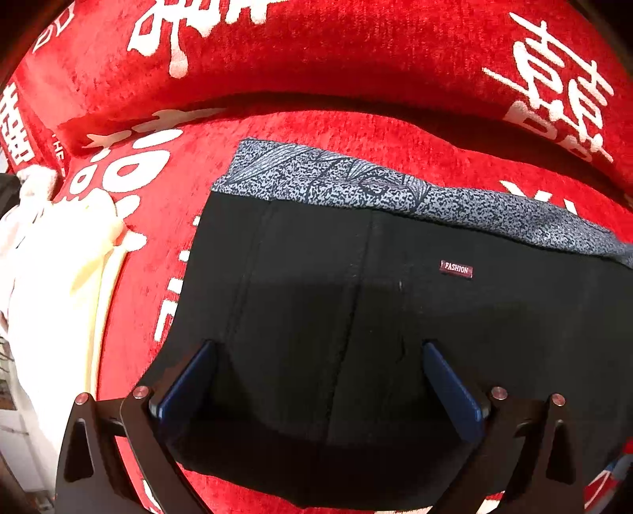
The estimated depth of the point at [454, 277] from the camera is 10.7 centimeters.
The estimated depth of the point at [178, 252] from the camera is 14.4 centimeters.
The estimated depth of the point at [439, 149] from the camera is 17.0 centimeters.
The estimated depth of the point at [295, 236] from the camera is 11.8 centimeters.
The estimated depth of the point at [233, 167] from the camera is 13.2 centimeters.
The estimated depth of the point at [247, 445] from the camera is 9.1 centimeters.
